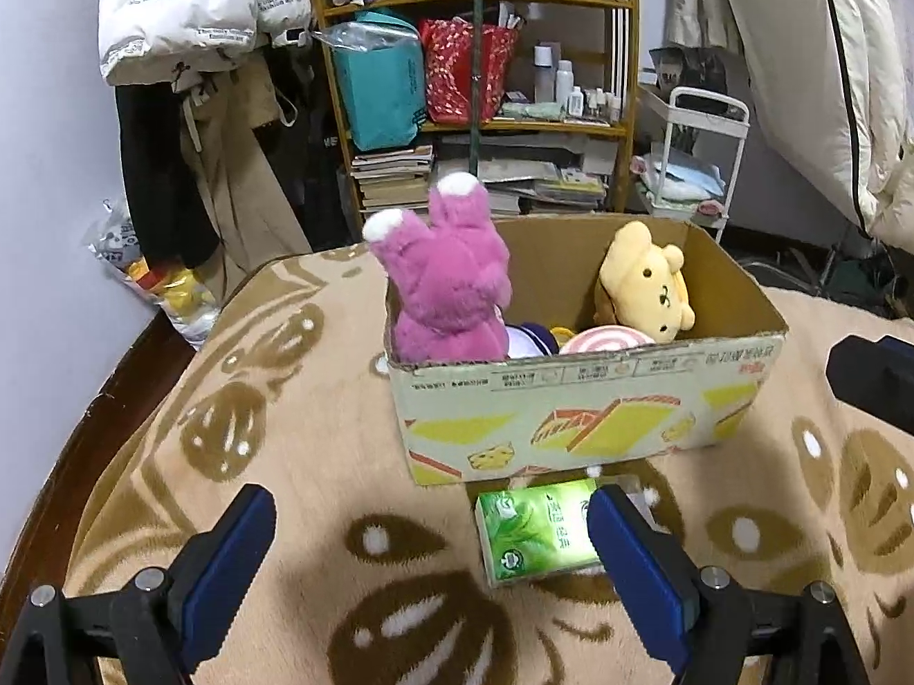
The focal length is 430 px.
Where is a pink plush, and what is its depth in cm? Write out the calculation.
Pixel: (447, 269)
Edges: (396, 288), (509, 258)
Apparent span = sqrt((509 - 396)^2 + (288 - 258)^2) = 117 px
True span ≈ 5.5 cm
Depth = focal length * true span / apparent span = 430 * 5.5 / 117 = 20.2 cm
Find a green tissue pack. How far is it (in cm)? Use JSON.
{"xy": [532, 531], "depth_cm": 22.2}
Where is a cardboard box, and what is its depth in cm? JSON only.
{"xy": [559, 412], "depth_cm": 22.3}
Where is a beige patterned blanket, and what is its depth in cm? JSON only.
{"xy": [370, 683], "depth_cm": 19.4}
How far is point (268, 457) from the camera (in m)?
0.312
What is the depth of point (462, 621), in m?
0.218
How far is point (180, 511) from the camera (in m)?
0.292
